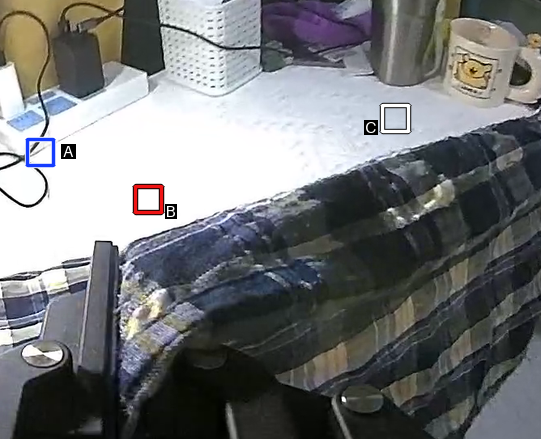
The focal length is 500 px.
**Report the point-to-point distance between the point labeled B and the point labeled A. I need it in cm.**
14.0 centimetres

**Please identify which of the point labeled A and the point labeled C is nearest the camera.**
The point labeled A

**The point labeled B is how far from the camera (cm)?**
43.5 centimetres

